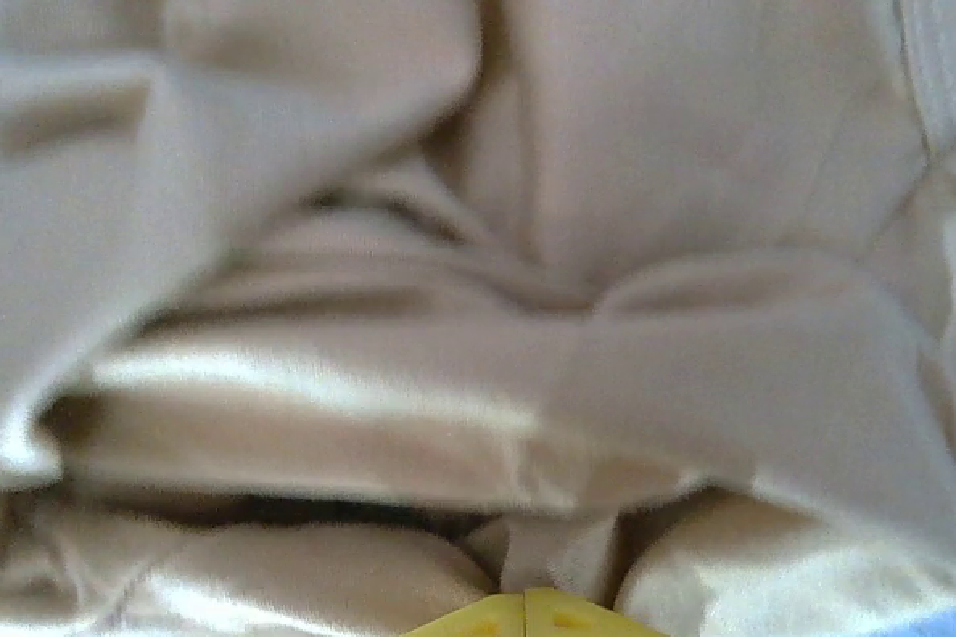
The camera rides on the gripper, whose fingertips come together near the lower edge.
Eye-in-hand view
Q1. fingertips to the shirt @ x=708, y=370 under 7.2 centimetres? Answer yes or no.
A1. yes

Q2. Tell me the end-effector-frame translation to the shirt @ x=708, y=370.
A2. right: 2.4 centimetres / up: 3.9 centimetres / forward: 0.6 centimetres

